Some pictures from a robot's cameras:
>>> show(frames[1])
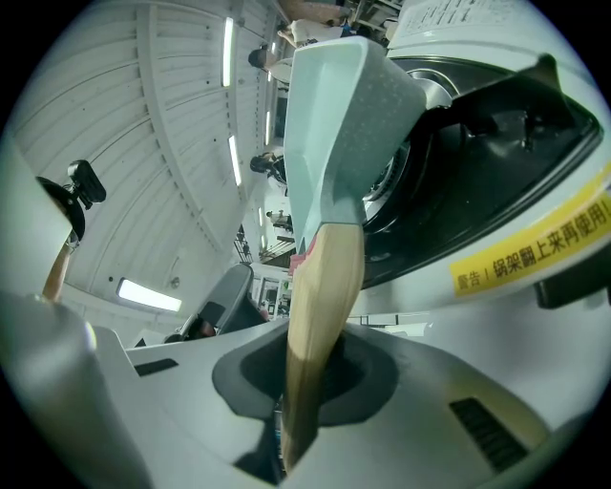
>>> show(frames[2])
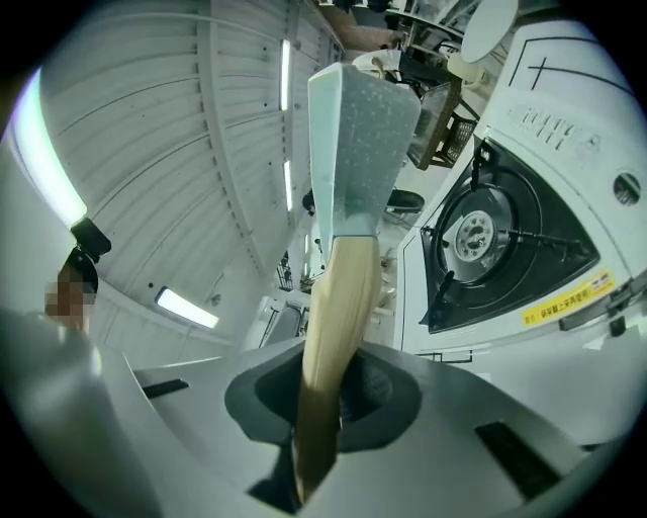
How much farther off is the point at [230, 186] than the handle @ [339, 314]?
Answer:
1.98 m
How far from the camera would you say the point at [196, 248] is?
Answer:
1.90 m
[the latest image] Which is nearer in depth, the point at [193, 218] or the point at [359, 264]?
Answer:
the point at [359, 264]
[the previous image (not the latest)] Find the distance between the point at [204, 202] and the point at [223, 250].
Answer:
1.68 m
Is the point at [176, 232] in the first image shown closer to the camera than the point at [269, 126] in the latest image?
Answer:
yes
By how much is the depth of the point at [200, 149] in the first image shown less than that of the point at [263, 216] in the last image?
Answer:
1.41 m
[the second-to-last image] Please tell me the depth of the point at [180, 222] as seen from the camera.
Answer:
2.18 m
